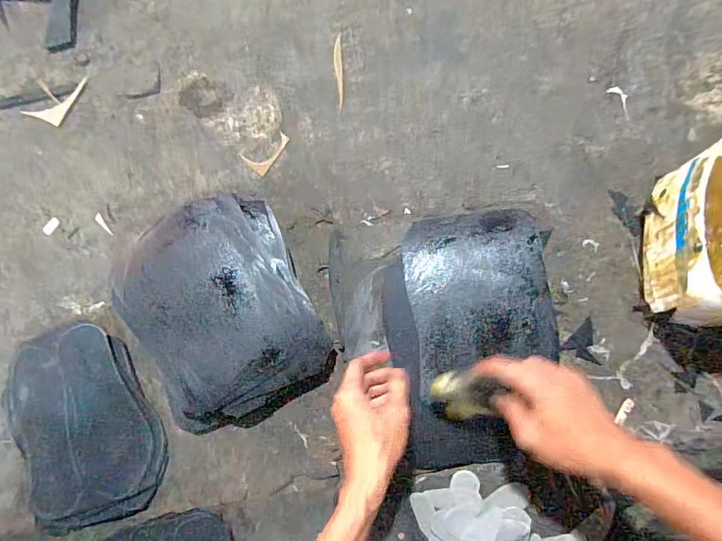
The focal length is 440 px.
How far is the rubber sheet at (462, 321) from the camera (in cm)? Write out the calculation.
Edges: (475, 211), (473, 464)
Real size ≈ 32.2 cm
Apparent size = √((475 - 473)² + (464 - 211)²) = 253 px
Depth = focal length · real size / apparent size = 440 · 32.2 / 253 = 56.0 cm
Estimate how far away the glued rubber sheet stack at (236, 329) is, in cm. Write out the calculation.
Edges: (168, 213), (276, 411)
Real size ≈ 30.3 cm
Apparent size = √((276 - 168)² + (411 - 213)²) = 226 px
Depth = focal length · real size / apparent size = 440 · 30.3 / 226 = 59.0 cm
